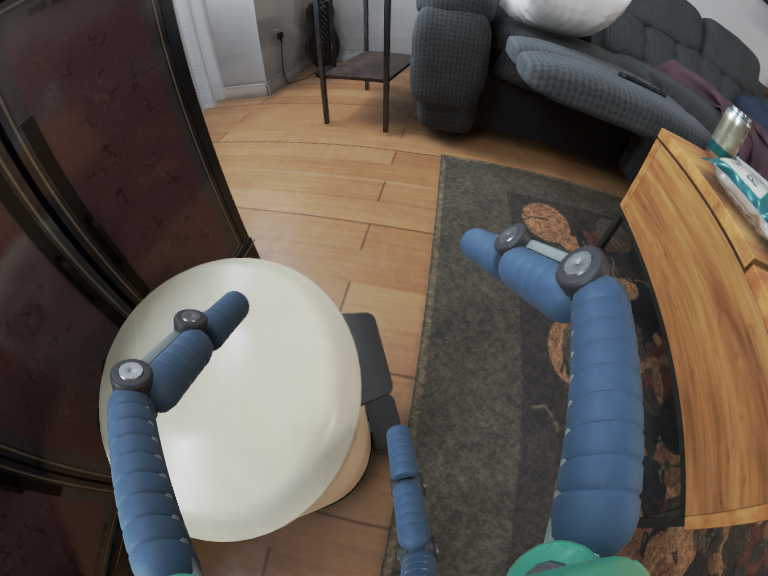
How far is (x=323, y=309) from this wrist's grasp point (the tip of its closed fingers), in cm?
8.9

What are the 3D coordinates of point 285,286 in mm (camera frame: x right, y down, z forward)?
(-79, -1, 248)

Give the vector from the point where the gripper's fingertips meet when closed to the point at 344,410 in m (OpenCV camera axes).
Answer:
(-0.019, 0.056, 0.037)

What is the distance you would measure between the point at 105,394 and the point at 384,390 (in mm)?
235

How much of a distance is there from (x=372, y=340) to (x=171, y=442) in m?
0.17

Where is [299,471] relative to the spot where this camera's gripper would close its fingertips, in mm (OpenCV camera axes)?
(-45, 89, 7)

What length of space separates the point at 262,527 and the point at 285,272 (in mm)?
201

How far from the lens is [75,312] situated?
0.26 metres

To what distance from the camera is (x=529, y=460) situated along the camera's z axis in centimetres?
48.3

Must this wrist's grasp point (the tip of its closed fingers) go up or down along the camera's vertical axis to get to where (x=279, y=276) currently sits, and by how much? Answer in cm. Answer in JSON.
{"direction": "up", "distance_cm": 3.5}

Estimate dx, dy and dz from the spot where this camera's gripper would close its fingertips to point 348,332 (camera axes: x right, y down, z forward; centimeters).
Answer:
(-2.0, 0.8, 7.8)

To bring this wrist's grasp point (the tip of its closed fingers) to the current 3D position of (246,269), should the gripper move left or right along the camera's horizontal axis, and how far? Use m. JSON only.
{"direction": "left", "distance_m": 0.111}

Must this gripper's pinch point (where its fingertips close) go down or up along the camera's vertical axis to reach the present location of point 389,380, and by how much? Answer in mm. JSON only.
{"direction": "down", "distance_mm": 41}

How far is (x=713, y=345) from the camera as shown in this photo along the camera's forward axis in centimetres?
25.4

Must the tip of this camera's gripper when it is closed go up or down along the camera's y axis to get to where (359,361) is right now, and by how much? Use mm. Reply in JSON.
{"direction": "down", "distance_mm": 29}

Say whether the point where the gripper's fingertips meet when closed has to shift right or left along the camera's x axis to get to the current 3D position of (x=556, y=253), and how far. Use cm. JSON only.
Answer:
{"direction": "right", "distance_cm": 6.0}

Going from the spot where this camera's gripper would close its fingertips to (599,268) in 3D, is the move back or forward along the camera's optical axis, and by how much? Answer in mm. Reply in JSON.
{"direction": "back", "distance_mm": 101}

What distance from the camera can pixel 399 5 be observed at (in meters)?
1.34

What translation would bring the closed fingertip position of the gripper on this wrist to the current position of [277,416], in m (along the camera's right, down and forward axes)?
(-0.060, 0.056, 0.019)

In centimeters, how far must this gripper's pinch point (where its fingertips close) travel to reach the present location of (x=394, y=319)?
49.5
